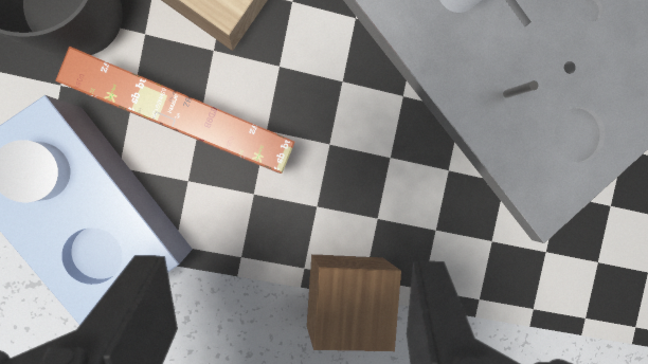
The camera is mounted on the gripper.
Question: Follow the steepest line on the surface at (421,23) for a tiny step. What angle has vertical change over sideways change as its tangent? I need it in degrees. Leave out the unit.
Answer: 0

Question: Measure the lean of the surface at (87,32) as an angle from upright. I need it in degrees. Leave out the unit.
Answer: 3

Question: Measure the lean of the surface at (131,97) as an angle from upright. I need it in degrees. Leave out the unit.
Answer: 90

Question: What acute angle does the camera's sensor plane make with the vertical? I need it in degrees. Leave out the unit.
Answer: 83

